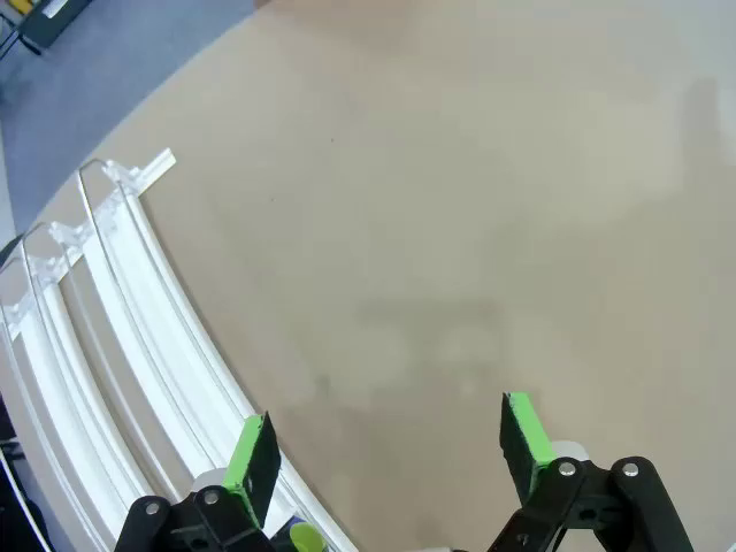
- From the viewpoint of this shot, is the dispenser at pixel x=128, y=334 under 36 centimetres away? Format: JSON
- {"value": true}
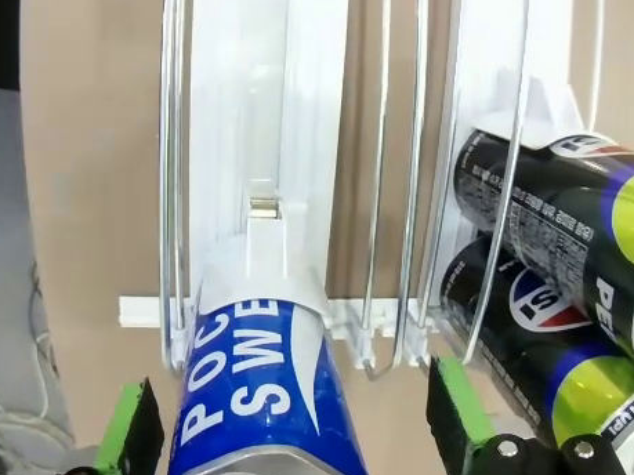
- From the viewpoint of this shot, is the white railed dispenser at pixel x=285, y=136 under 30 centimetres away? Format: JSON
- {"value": true}
